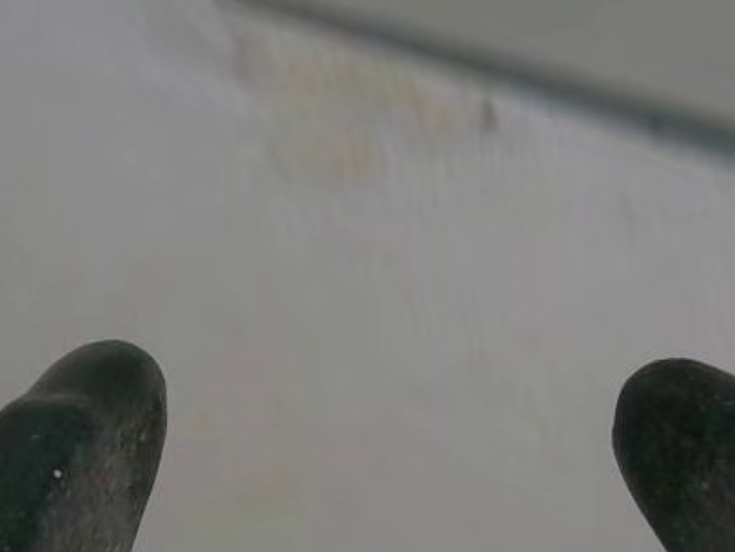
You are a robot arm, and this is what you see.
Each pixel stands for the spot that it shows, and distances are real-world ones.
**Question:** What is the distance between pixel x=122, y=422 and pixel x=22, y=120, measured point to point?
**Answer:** 189 mm

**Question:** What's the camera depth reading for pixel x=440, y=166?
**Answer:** 240 mm

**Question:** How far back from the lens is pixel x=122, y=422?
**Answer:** 81 mm

